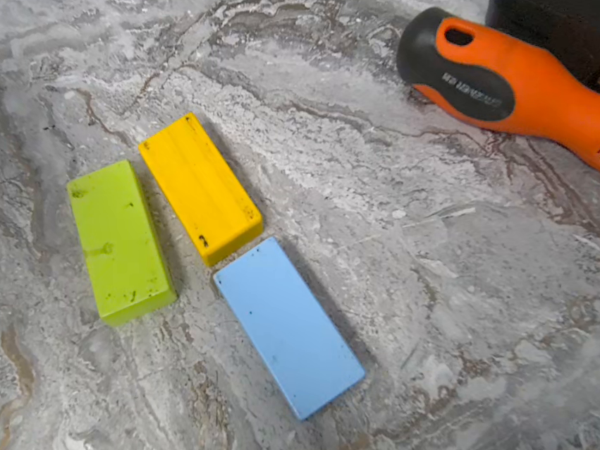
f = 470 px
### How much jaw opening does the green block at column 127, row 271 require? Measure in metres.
0.030

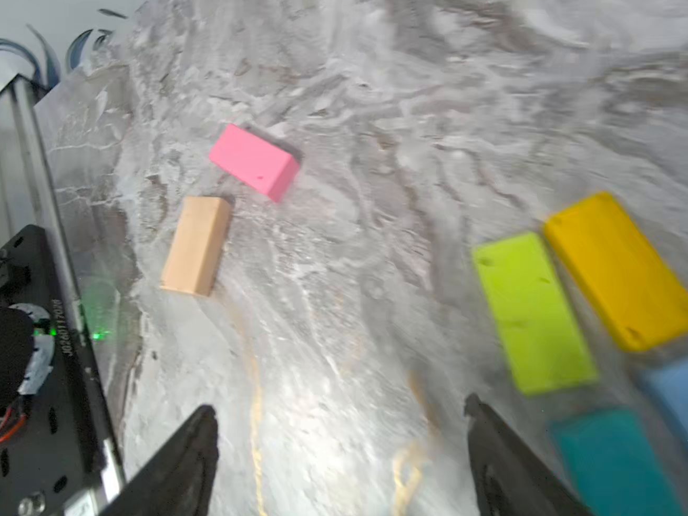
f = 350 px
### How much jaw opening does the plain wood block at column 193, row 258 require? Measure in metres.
0.032

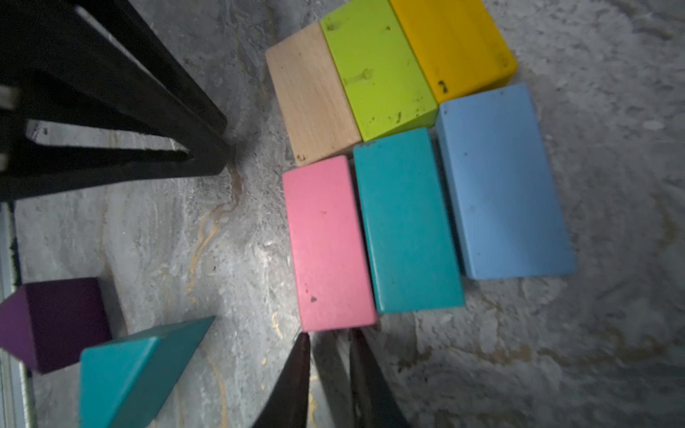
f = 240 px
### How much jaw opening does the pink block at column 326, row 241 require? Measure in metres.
0.027

